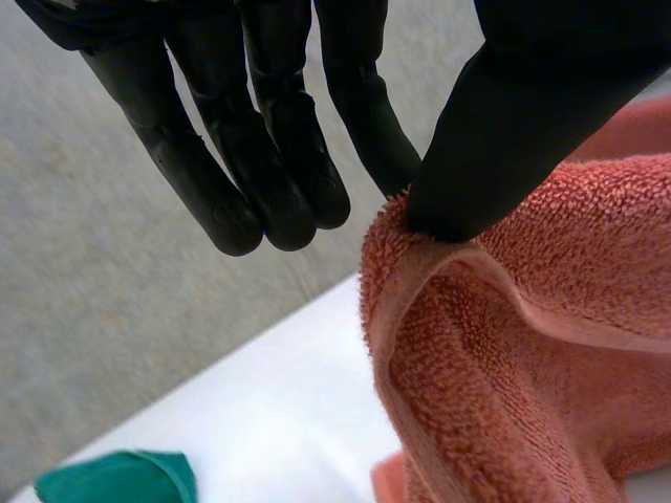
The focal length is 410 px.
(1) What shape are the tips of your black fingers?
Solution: Rounded
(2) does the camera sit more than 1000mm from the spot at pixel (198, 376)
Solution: No
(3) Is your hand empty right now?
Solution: No, it's pinching a cloth.
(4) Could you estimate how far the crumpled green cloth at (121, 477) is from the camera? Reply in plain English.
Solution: The depth is 406mm.
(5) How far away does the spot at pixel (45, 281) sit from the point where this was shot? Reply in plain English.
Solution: Close to 596mm.
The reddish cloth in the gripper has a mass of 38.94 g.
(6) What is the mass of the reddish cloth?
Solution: The reddish cloth has a mass of 38.94 g.
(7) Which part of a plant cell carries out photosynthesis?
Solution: Photosynthesis takes place in the chloroplasts.
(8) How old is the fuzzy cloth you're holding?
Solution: I can't tell its age.
